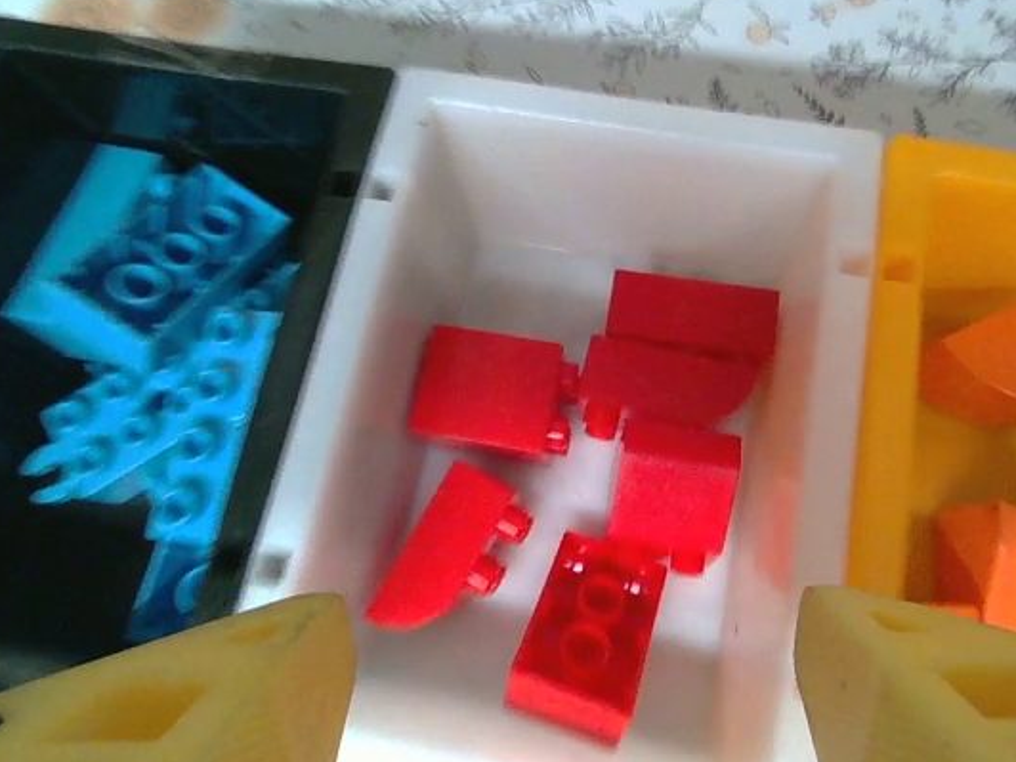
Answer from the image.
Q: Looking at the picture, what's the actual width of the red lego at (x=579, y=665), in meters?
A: I'd estimate 0.031 meters.
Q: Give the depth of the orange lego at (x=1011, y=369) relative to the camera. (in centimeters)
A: I'd estimate 20.2 centimeters.
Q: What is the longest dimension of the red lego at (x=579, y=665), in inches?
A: Somewhere around 1.9 inches.
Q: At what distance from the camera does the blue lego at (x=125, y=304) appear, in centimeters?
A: About 20.3 centimeters.
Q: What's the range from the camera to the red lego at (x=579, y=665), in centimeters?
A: Somewhere near 18.8 centimeters.
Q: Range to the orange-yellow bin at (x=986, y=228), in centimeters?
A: 18.6 centimeters from the camera.
